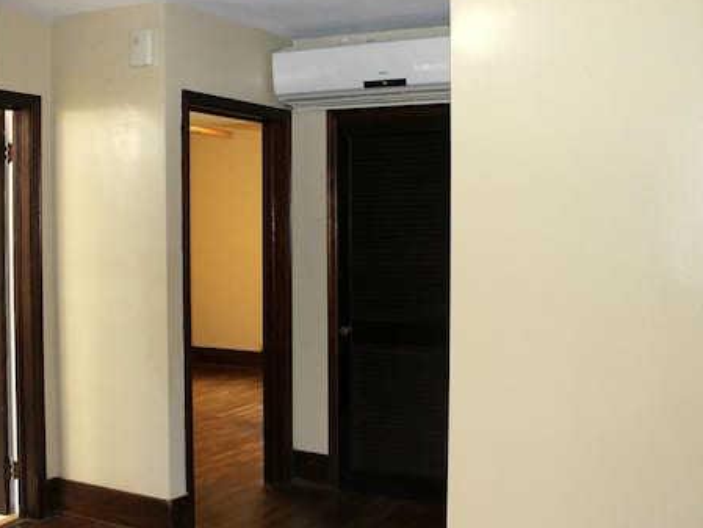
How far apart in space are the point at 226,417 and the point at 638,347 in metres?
3.90

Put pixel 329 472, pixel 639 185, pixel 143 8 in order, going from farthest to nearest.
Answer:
pixel 329 472 → pixel 143 8 → pixel 639 185

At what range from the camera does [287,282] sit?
4.78 meters

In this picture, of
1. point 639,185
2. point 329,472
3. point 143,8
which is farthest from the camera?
point 329,472

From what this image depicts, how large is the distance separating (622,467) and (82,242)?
107 inches

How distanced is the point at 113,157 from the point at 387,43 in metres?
1.44

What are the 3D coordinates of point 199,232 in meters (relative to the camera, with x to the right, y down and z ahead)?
(-1.52, -0.32, 8.50)

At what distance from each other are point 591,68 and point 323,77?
5.26 feet

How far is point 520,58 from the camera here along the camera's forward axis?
3175 millimetres

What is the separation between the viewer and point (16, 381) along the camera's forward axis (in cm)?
428

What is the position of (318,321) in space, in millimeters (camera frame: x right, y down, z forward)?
(-183, 323, 4759)

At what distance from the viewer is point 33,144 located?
13.8ft

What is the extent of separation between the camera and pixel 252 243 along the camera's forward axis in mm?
8227

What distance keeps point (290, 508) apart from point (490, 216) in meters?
2.03

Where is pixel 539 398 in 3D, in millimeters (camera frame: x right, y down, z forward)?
(715, 512, 3230)

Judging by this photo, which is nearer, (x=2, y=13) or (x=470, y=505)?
(x=470, y=505)

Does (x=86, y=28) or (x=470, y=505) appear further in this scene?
(x=86, y=28)

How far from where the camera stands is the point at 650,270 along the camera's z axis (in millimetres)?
3038

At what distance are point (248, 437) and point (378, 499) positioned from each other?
4.81 ft

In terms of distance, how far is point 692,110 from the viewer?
2950 millimetres

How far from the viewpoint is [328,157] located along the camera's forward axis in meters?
4.64

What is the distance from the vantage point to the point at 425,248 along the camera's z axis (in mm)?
4415

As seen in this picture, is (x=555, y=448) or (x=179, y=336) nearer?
(x=555, y=448)
